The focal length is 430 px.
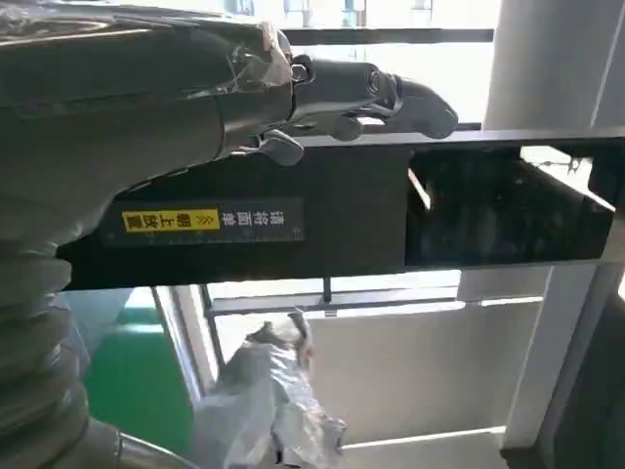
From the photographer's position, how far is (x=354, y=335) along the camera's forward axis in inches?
101.85

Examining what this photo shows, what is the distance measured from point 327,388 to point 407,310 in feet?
2.414

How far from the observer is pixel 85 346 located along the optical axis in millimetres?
550

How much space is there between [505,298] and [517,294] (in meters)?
0.077

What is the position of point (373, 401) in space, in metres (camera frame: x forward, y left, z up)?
(2.815, -0.414, -1.121)

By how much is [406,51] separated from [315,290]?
1.405 meters

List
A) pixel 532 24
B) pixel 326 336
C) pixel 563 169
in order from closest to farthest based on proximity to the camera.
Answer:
pixel 563 169 < pixel 532 24 < pixel 326 336

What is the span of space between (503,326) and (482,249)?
2.547 metres

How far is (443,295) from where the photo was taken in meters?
2.665

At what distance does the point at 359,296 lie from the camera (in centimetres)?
259.1

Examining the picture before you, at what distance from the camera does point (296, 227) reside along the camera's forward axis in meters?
0.413

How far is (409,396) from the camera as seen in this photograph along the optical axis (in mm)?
2830

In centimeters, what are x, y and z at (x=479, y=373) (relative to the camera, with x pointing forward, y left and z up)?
(280.8, -115.1, -95.6)

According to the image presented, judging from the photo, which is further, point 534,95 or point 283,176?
point 534,95

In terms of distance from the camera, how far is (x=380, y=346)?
2637mm

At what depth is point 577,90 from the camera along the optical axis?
187.8 cm

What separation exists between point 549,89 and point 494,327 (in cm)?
150.4

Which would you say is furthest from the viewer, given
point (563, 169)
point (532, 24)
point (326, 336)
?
point (326, 336)

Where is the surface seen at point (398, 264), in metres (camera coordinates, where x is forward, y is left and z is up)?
(0.432, -0.090, -0.031)

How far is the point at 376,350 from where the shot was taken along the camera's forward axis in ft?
8.690

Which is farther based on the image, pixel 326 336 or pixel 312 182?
pixel 326 336

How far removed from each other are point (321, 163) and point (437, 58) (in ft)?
6.583

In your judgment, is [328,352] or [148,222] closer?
[148,222]
